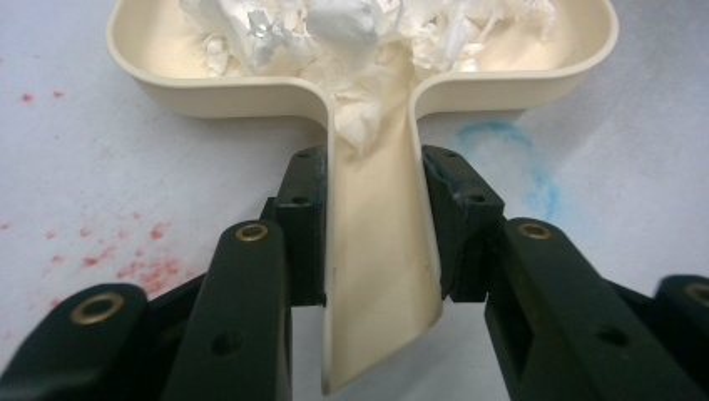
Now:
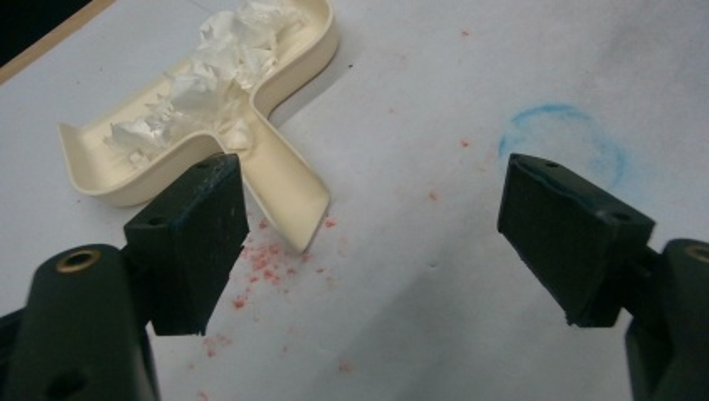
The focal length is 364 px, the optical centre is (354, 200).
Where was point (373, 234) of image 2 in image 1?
hidden
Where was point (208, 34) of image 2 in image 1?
out of view
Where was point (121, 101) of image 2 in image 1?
out of view
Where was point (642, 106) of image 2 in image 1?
[578, 139]
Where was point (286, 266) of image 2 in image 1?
hidden
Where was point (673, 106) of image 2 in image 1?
[602, 144]
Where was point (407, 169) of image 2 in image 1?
hidden
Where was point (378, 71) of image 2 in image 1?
hidden
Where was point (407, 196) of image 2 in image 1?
hidden
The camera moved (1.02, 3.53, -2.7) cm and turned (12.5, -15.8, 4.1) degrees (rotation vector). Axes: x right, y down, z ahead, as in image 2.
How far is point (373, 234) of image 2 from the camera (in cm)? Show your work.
Same point in image 1: hidden, so can't triangulate
Depth: about 15.3 cm
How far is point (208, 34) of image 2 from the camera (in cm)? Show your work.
Same point in image 1: out of view, so can't triangulate
Depth: about 20.6 cm
